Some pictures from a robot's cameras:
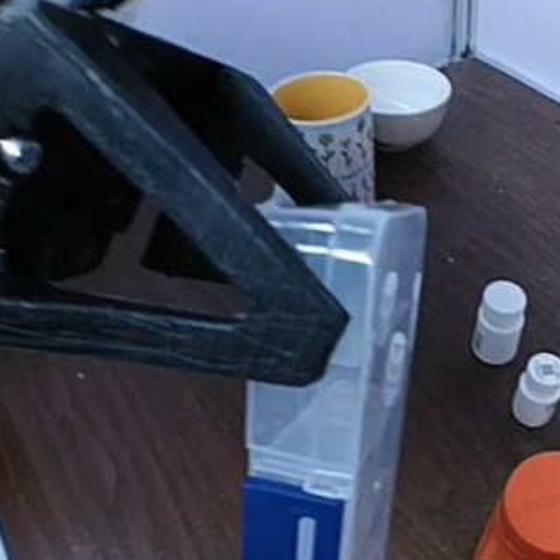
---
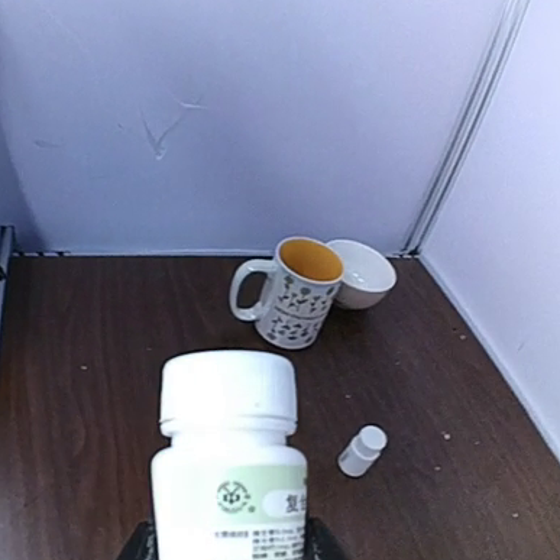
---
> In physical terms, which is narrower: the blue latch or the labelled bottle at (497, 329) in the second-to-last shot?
the blue latch
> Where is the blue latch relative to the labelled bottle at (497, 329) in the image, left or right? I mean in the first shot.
left
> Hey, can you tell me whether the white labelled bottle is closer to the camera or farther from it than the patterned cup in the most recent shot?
closer
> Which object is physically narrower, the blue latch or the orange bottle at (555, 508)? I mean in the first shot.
the blue latch
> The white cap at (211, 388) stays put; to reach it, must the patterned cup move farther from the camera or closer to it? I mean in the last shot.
closer
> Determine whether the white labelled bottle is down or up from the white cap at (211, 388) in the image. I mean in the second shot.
down
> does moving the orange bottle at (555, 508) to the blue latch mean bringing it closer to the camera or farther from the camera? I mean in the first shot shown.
closer
